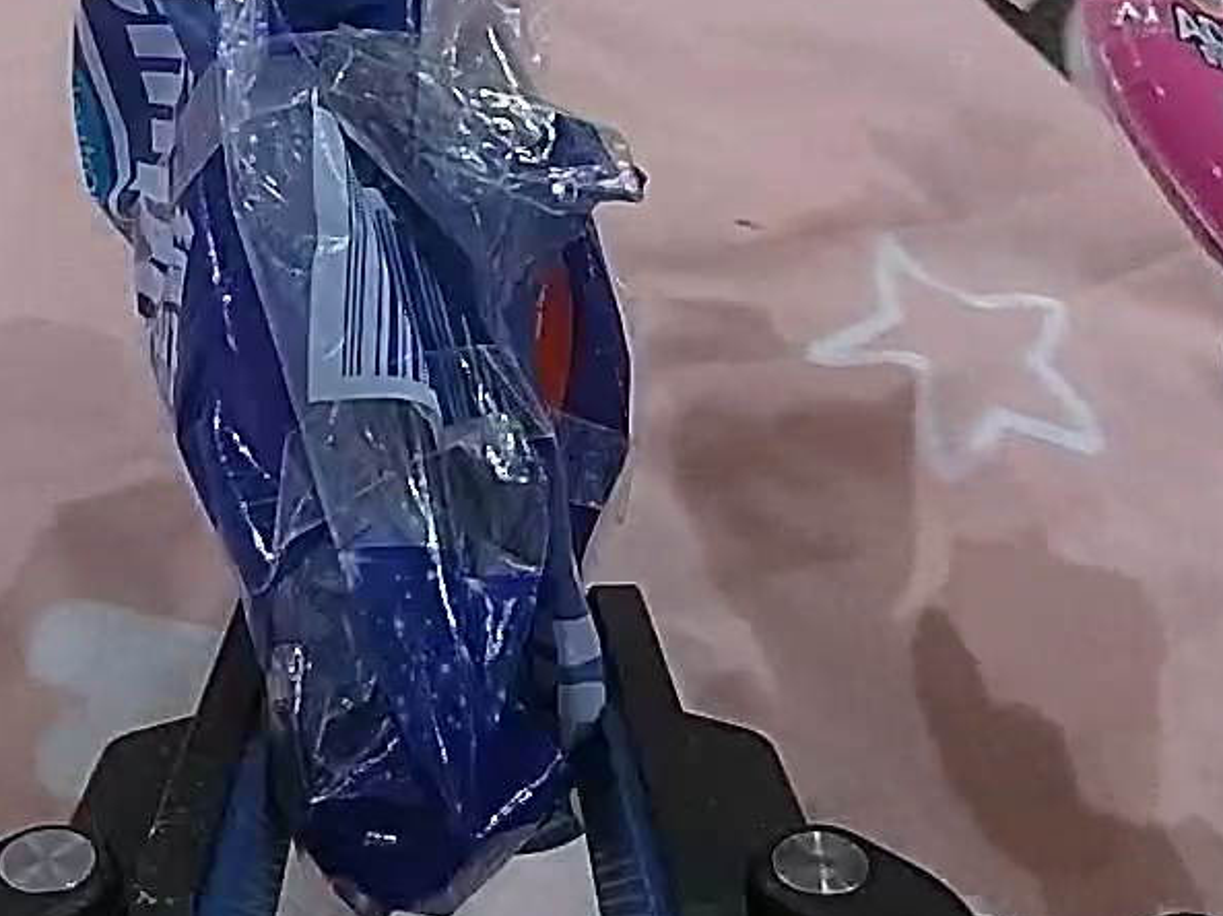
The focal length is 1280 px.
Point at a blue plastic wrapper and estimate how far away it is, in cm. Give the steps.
Pixel: (333, 164)
Endpoints: (176, 438), (616, 302)
Apparent span = √((616 − 176)² + (438 − 302)²) = 461 px
Real span ≈ 4.0 cm
Depth = focal length × real span / apparent span = 1280 × 4.0 / 461 = 11.1 cm
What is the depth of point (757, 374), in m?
0.207
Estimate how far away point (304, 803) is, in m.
0.088
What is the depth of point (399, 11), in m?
0.115
